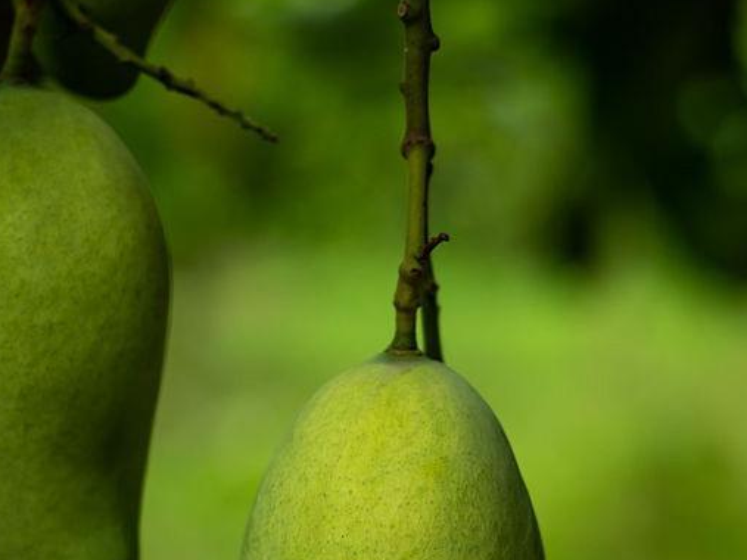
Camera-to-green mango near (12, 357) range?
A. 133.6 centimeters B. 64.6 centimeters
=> B
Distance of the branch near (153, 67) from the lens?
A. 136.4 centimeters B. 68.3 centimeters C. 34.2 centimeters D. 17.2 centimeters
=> B
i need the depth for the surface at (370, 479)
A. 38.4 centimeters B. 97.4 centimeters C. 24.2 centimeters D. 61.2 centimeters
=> D
